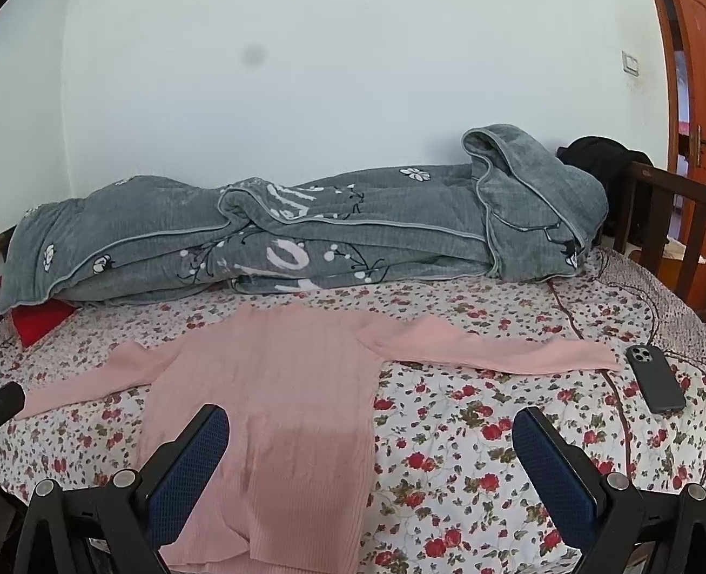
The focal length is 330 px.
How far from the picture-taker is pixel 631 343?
419 mm

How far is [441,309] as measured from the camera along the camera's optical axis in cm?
61.9

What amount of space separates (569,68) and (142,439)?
148.1cm

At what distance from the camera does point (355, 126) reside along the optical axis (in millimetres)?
932

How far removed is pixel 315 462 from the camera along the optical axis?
1.081 feet

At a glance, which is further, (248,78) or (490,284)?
(248,78)

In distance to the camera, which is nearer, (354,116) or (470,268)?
(470,268)

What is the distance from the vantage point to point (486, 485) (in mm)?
281

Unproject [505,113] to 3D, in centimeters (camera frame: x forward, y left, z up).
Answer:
(88.5, -47.5, 56.8)

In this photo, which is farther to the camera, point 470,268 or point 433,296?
point 470,268

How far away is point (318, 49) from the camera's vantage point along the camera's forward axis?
830mm

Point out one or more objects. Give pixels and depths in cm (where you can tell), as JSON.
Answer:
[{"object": "pink sweater", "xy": [278, 409], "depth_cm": 40.5}, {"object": "phone", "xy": [655, 377]}]

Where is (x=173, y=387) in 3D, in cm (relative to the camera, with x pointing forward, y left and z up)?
(46.1, 29.0, -15.5)

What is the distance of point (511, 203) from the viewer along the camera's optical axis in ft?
2.178

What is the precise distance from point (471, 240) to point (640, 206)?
1.619ft

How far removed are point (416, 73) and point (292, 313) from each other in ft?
2.613

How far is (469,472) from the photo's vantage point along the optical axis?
0.295 m

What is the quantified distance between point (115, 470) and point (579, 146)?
1200mm
